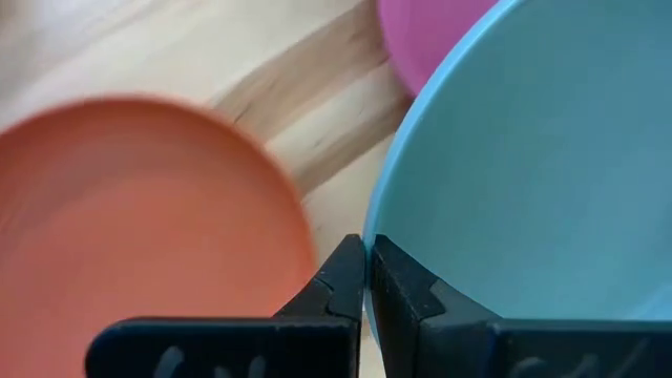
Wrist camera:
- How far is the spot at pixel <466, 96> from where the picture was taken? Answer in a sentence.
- Its depth is about 0.100m.
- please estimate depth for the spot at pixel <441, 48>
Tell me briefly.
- Around 0.248m.
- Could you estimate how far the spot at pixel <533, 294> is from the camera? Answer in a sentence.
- Its depth is about 0.142m.
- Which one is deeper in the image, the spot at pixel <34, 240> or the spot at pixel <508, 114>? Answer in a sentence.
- The more distant is the spot at pixel <34, 240>.
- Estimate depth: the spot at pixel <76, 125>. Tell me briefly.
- Maybe 0.185m.
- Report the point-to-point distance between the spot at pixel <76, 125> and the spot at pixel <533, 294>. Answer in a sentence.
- It's about 0.244m.
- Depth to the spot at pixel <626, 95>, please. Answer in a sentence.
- I'd say 0.113m.
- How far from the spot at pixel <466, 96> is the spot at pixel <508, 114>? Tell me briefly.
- Straight line: 0.018m.
